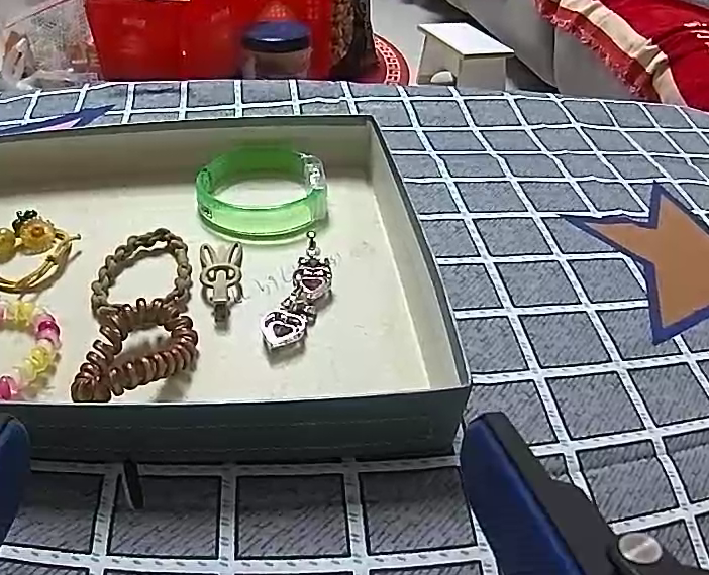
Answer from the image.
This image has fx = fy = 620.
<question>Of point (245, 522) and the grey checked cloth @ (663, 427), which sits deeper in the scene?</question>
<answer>the grey checked cloth @ (663, 427)</answer>
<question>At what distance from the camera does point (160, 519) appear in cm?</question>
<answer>19.5 cm</answer>
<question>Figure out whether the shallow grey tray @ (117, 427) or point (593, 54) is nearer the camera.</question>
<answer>the shallow grey tray @ (117, 427)</answer>
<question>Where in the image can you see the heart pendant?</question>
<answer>(289, 321)</answer>
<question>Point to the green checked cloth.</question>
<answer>I can't tell, because I don't see any green checked cloth.</answer>
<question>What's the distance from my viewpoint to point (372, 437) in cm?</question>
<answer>21.5 cm</answer>
